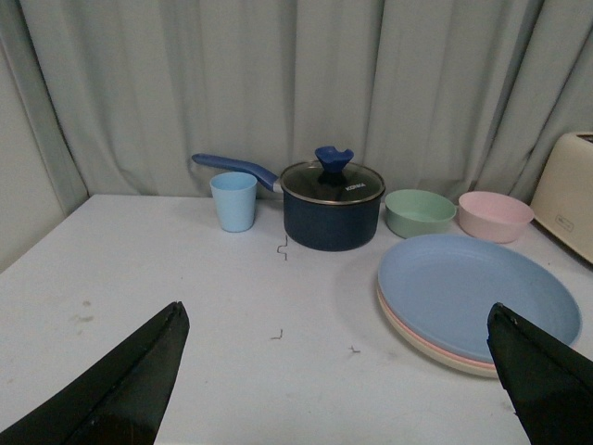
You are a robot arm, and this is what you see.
Aligning the TCP with the blue plate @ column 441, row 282 requires a shift to the right.
Looking down the gripper's axis, the fingertips are behind the blue plate by 32.3 cm.
